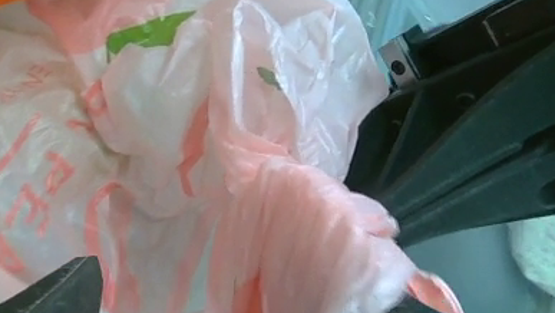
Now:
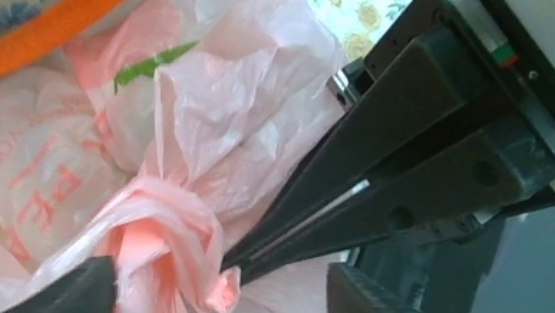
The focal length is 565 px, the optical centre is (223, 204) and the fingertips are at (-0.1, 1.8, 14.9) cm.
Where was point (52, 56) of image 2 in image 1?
[2, 14]
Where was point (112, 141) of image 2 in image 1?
[106, 118]
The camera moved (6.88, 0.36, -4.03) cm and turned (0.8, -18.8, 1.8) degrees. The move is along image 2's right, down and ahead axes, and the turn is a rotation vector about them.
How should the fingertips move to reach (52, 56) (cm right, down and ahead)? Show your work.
Same point in image 1: (2, 14)
Lens distortion: small
With the camera's turn undone = (2, 14) rotated by (-0.8, 18.8, -1.8) degrees = (193, 39)
Shift in x = 193 − 52 = 141 px
Pixels from centre = 193 − 223 = -30 px
Depth = (focal length × move right − pixels from centre × move ahead) ÷ shift = (565 × 6.88 − (-30) × (-4.03)) ÷ 141 = (3887.2 − 120.9) ÷ 141 = 3766.3 ÷ 141 = 26.7 cm
Right of the camera = (x − centre x) × depth ÷ focal length = (52 − 223) × 26.7 ÷ 565 = -8.1 cm
Down from the camera = (y − centre y) × depth ÷ focal length = (56 − 204) × 26.7 ÷ 565 = -7.0 cm
Offset = (right, down, depth) − fingertips = (-8.1, -7.0, 26.7) − (-0.1, 1.8, 14.9) = (-8.0, -8.8, 11.8) cm
Would the fingertips close on that exact spot? no
